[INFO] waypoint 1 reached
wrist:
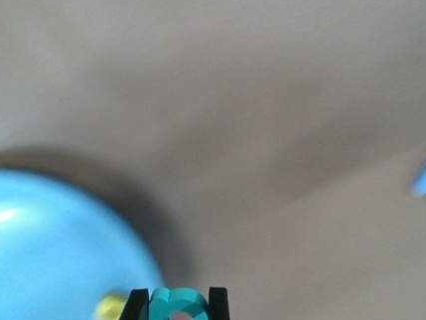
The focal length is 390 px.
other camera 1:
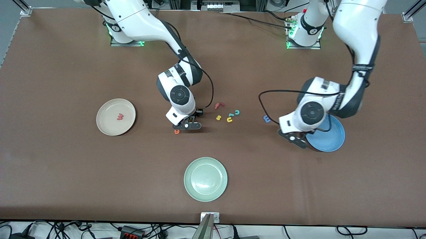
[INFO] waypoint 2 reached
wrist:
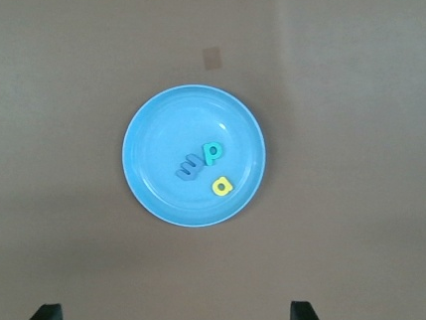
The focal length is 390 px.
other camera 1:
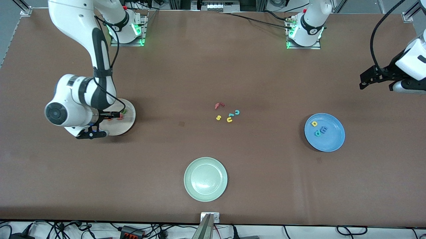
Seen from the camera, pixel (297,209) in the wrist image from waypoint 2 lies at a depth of fifty-six centimetres.
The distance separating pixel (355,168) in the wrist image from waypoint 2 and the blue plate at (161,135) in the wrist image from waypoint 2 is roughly twenty-eight centimetres.
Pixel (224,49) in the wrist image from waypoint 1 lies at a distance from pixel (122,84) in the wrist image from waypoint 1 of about six centimetres.
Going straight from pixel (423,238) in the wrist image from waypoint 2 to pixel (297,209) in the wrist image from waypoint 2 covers nineteen centimetres.
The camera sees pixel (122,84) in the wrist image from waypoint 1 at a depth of twenty-two centimetres.
